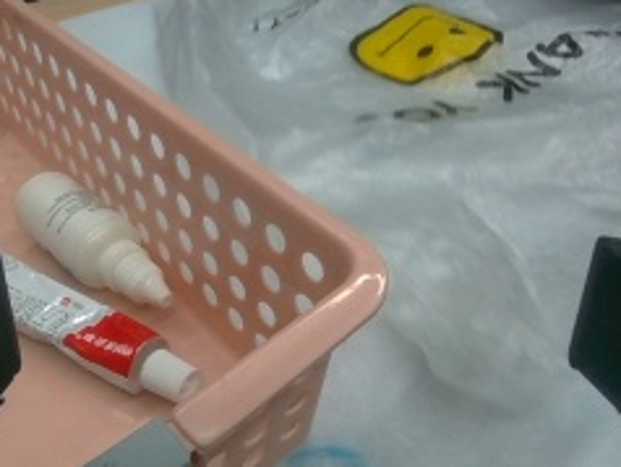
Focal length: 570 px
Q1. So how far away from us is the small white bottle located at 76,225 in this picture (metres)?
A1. 0.218 m.

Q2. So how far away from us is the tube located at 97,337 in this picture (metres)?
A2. 0.197 m.

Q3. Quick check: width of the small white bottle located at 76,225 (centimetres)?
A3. 2.8 cm.

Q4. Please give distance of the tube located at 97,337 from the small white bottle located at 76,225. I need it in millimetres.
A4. 49 mm.

